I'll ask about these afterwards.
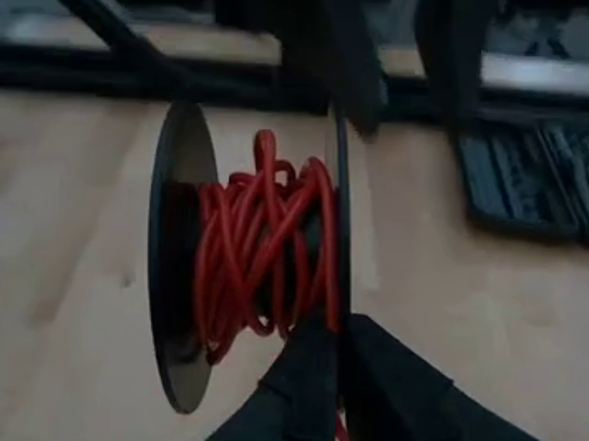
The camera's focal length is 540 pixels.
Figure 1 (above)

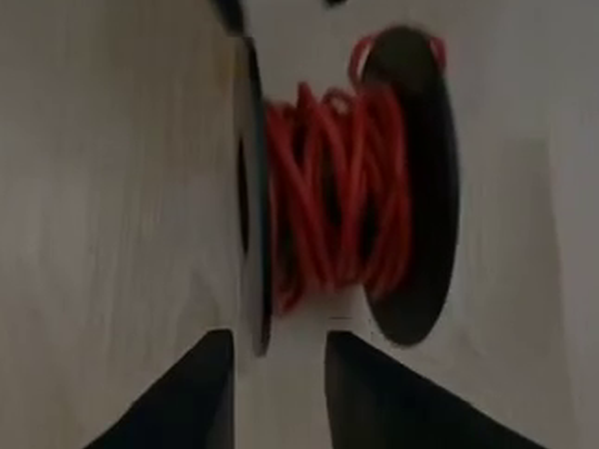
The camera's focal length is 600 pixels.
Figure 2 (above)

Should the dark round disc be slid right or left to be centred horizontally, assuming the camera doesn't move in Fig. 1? Right.
